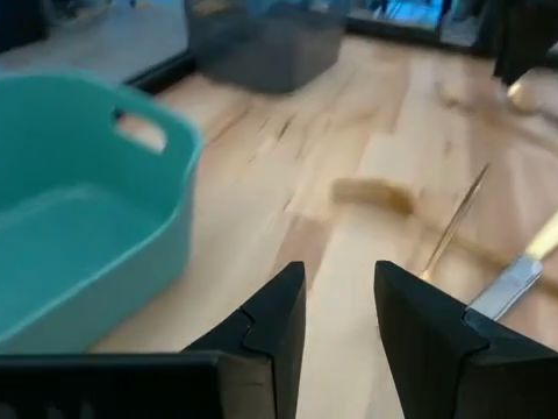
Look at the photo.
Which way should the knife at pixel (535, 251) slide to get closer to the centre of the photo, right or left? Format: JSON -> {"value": "left"}
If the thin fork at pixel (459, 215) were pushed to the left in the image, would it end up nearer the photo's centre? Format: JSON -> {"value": "yes"}
